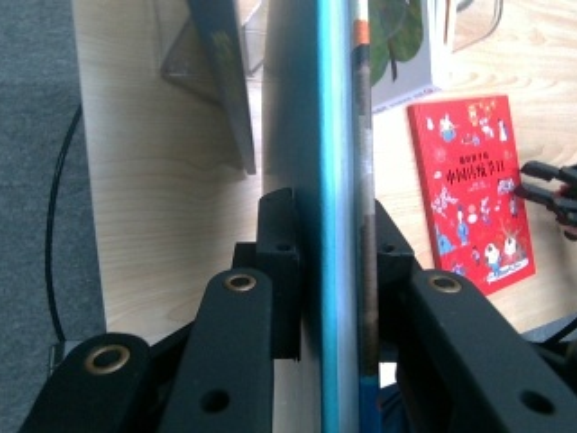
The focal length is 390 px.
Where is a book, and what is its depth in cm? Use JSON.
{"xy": [462, 130], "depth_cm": 47.9}
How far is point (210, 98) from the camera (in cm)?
34.6
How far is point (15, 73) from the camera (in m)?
0.824
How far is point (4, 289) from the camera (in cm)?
80.2
